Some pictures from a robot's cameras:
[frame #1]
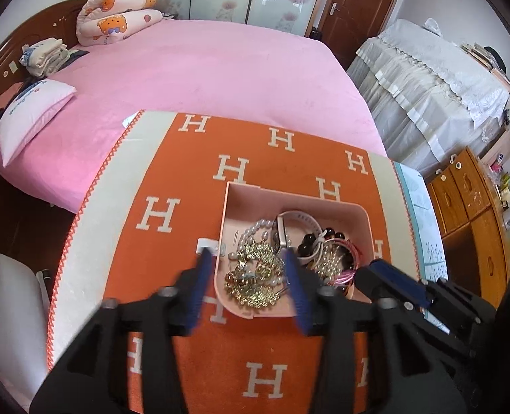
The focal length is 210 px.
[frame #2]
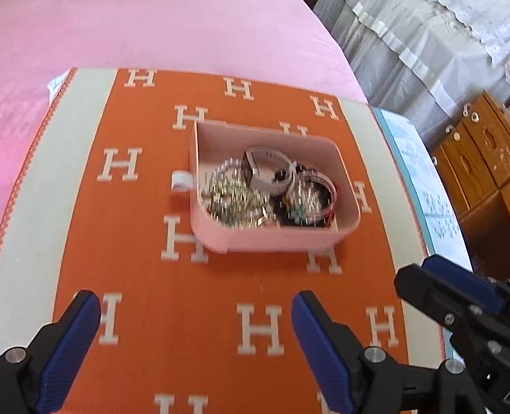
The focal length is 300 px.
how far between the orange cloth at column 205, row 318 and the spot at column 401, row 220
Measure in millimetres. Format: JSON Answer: {"answer_mm": 302}
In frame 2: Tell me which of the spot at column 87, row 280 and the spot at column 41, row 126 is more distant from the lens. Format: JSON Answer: {"answer": "spot at column 41, row 126"}
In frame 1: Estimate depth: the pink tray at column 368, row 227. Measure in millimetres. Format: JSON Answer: {"answer_mm": 224}
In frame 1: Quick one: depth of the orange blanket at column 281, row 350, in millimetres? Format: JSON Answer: {"answer_mm": 180}
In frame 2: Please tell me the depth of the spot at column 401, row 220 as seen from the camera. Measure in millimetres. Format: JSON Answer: {"answer_mm": 398}
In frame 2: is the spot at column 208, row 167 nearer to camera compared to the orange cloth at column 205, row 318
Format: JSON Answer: {"answer": false}
